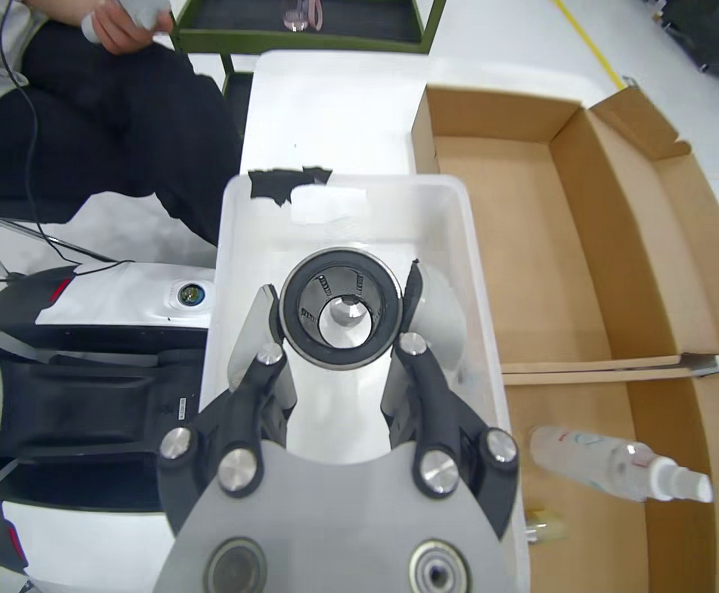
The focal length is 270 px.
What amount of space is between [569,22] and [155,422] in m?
3.11

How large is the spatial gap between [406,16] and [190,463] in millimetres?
1163

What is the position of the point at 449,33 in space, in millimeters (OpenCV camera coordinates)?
(595, -1480, 1479)

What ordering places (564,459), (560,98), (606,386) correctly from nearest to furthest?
1. (564,459)
2. (606,386)
3. (560,98)

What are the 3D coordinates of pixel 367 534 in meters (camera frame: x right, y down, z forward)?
(0.004, 0.047, 0.048)

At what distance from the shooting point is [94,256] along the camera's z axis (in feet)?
2.14

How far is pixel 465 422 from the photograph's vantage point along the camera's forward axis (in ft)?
0.24

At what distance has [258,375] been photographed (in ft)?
0.27

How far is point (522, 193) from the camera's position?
13.27 inches

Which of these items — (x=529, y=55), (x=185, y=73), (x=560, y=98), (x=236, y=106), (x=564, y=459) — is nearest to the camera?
(x=564, y=459)

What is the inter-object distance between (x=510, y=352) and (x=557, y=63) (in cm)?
213.0

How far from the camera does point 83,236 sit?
2.895 ft

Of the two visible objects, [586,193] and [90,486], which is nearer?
[586,193]

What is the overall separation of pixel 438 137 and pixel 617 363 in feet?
1.07

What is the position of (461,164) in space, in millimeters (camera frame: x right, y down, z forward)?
(148, -159, 347)

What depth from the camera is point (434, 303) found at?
0.10 m

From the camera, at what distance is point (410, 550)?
46 mm

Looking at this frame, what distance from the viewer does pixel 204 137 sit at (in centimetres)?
43.1

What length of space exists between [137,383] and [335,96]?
2.118 feet

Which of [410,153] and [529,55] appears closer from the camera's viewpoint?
[410,153]

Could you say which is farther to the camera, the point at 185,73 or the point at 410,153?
the point at 185,73

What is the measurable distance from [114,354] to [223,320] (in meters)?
0.63

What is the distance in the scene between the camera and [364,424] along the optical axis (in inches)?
9.79
